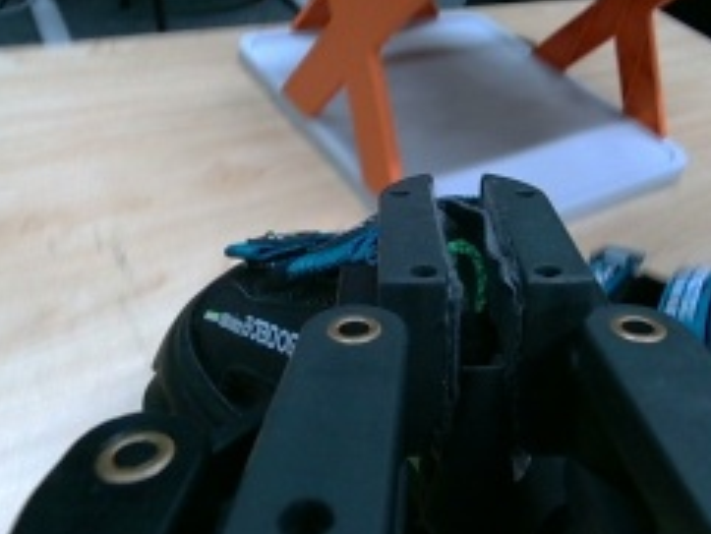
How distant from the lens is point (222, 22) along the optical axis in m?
1.908

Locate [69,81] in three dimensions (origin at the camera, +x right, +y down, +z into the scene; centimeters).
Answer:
(-18.4, -12.1, 42.7)

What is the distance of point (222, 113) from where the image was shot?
0.423 metres

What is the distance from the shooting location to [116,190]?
35.7 cm

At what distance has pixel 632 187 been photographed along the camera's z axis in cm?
40.8

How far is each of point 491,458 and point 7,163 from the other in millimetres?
349

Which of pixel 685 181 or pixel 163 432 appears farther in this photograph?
pixel 685 181

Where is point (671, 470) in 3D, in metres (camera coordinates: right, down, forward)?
(0.028, 0.018, 0.054)

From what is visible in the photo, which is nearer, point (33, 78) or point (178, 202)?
point (178, 202)

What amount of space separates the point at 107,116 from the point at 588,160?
0.311 m

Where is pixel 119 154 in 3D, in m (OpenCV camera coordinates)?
(-0.134, -0.065, 0.378)

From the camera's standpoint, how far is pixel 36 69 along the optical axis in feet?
1.418

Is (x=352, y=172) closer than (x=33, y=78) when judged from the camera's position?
Yes

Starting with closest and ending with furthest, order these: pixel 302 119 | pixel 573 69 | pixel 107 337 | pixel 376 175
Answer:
pixel 107 337
pixel 376 175
pixel 302 119
pixel 573 69

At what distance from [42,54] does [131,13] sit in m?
1.635

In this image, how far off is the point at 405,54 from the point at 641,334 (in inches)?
18.33

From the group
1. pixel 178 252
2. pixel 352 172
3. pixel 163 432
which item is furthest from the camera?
pixel 352 172

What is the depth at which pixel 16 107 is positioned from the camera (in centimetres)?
39.9

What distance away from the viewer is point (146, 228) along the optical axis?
0.337 m

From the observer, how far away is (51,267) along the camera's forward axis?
312mm

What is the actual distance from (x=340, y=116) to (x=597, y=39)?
0.713 ft

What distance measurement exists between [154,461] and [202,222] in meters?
0.292

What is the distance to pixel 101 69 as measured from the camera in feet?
1.452
